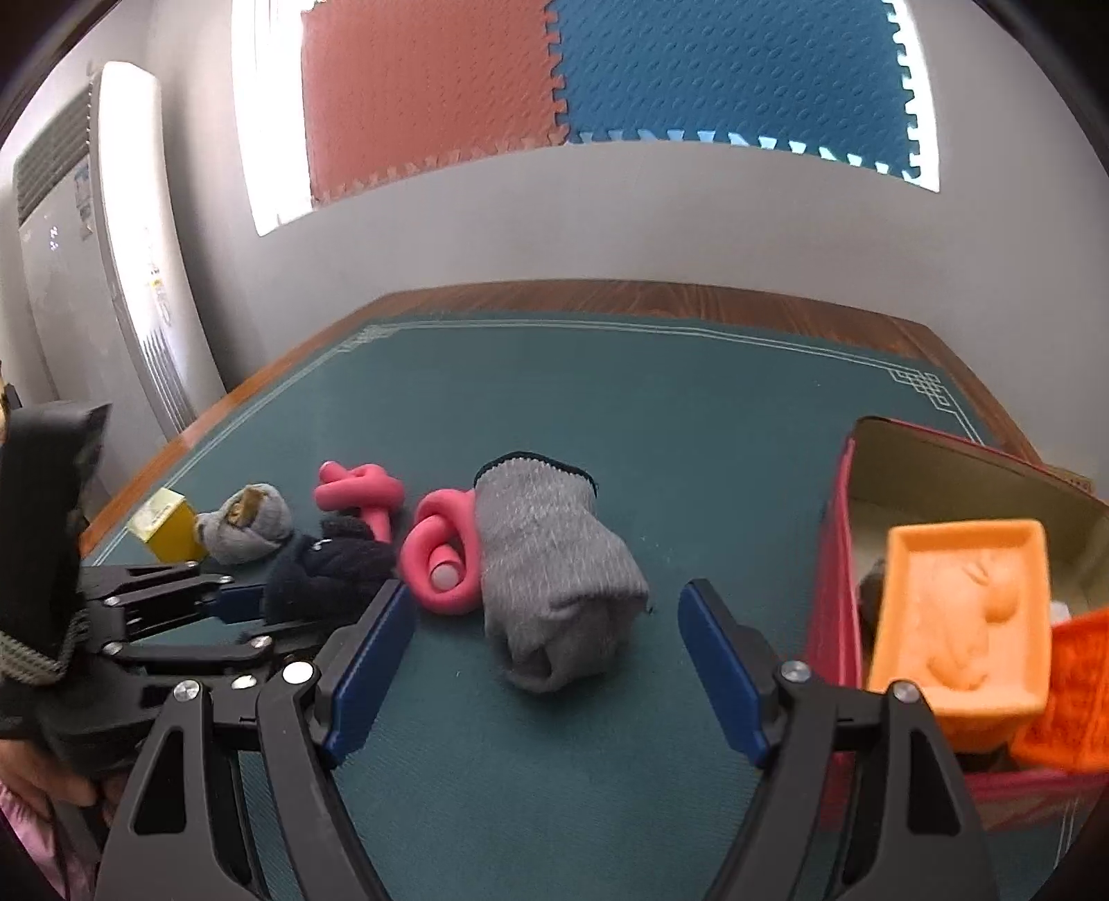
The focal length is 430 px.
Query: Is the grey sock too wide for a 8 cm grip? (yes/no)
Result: no
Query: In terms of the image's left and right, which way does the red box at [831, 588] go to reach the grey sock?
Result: left
